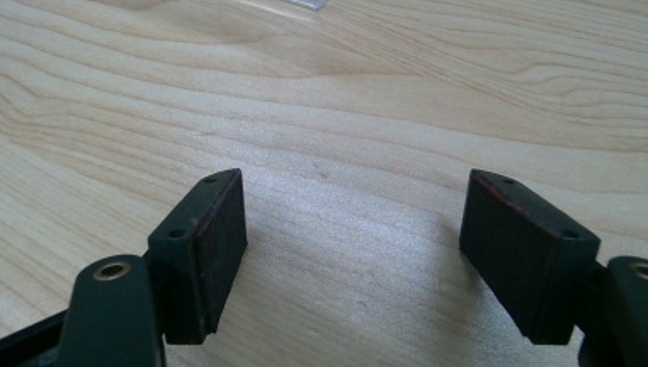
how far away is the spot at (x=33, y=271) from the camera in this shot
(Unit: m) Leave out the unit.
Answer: 0.103
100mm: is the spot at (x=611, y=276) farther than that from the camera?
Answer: no
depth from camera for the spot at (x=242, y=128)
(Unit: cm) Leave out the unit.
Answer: 12.7
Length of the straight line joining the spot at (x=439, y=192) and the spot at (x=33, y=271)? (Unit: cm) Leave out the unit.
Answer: 12.1
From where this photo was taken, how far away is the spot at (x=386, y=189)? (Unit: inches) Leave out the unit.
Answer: 4.6
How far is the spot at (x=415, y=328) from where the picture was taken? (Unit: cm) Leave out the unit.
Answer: 9.6
